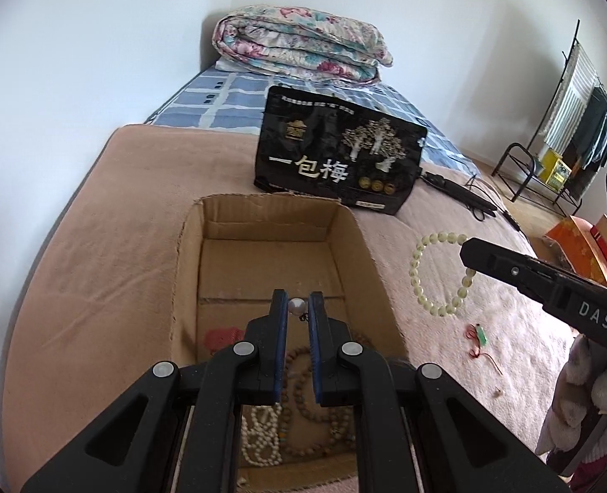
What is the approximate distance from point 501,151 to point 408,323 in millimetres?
2372

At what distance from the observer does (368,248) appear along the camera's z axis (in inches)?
9.77

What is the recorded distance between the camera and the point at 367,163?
0.35m

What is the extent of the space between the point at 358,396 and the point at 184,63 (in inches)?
36.61

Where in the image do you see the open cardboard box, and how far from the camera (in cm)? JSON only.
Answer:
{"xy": [187, 262], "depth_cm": 21.6}

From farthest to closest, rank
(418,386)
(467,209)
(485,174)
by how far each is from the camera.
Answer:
(485,174), (467,209), (418,386)

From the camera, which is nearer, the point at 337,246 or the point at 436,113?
the point at 337,246

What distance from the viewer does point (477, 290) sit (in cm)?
33.4

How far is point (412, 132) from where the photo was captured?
32.0cm

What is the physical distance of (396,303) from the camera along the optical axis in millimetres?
291

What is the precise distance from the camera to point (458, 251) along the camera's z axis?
0.38 metres

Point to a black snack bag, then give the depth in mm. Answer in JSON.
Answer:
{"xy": [336, 165], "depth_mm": 345}

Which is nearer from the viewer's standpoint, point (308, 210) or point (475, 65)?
point (308, 210)

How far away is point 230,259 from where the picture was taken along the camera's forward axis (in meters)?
0.27

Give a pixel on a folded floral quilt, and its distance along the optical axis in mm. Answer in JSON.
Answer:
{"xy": [299, 47], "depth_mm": 796}

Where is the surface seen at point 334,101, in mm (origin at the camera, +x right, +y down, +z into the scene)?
(41, -186, 297)

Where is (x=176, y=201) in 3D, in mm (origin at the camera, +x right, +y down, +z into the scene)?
(-170, -58, 314)

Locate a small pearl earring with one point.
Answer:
[298, 305]

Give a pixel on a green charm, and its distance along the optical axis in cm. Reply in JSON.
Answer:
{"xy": [481, 339], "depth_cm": 27.6}

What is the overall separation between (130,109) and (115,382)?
516 millimetres

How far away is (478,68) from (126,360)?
217.7cm

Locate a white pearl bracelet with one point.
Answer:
(258, 433)

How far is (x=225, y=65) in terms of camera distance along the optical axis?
797 mm
